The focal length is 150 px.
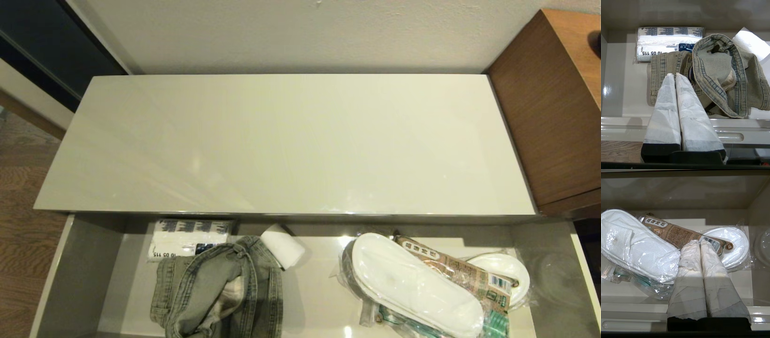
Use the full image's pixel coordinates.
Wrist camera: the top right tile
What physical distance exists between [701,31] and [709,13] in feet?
0.164

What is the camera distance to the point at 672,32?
39.9 centimetres

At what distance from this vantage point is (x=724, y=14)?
1.267 feet

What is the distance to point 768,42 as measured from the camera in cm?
49.7

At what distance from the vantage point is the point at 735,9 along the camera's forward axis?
0.370 m

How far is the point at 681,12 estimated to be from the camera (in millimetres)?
362

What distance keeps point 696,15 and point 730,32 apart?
0.132 metres

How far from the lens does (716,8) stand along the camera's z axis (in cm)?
36.3

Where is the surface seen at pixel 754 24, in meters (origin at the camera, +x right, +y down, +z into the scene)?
(0.184, -0.163, 0.449)

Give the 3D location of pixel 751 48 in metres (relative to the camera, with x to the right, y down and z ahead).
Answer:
(0.176, -0.099, 0.443)

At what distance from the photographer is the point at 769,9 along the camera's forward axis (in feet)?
1.257

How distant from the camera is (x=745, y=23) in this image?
43.6 cm
